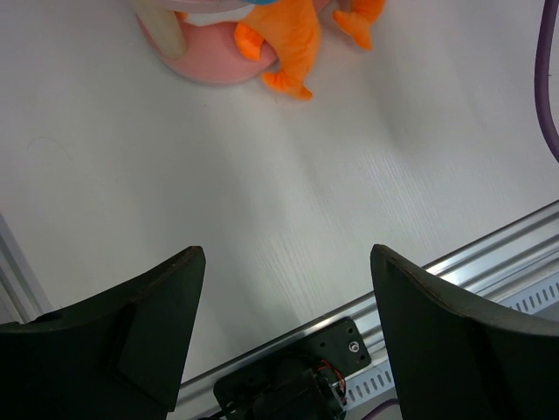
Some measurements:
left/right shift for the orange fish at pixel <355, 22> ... right 7.6 cm
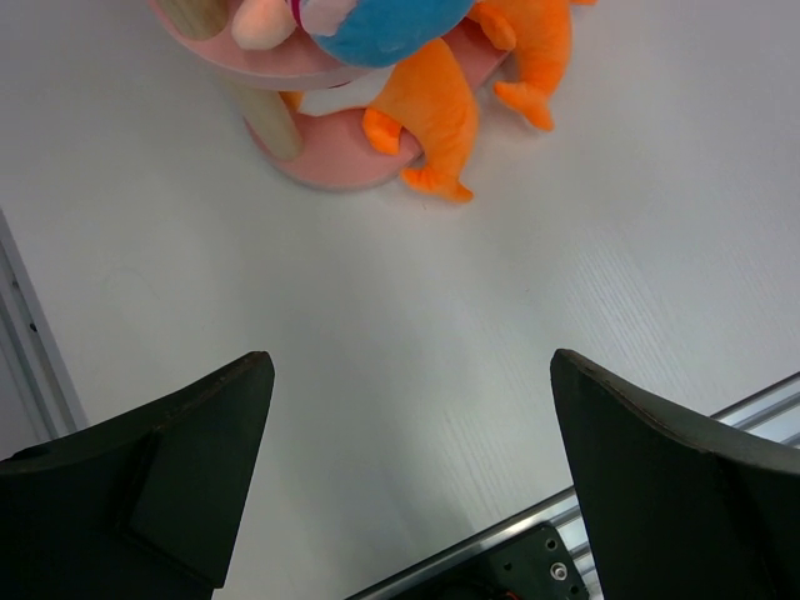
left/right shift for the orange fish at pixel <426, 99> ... right 1.2 cm
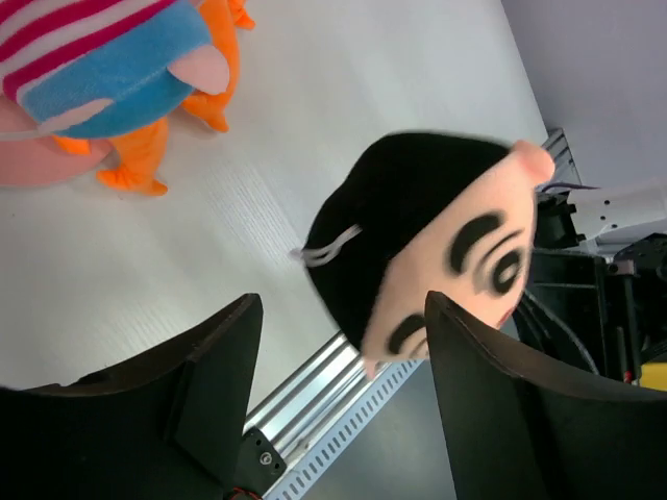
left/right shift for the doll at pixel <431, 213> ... right 3.6 cm
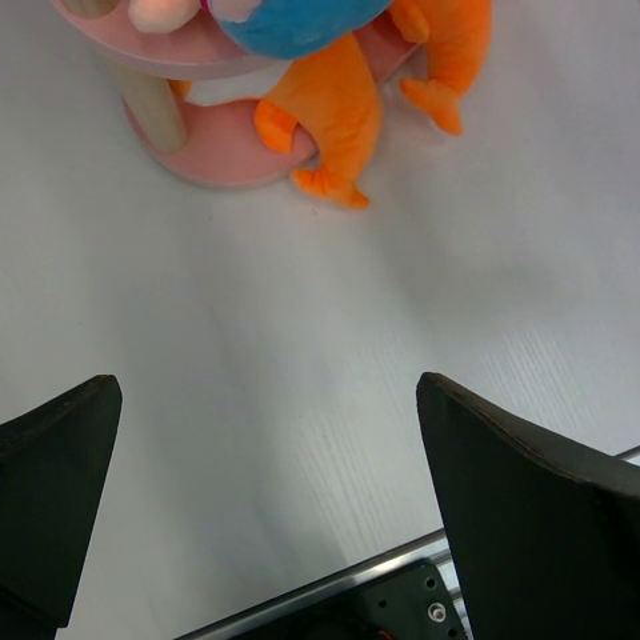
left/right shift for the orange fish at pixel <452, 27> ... right 13.2 cm
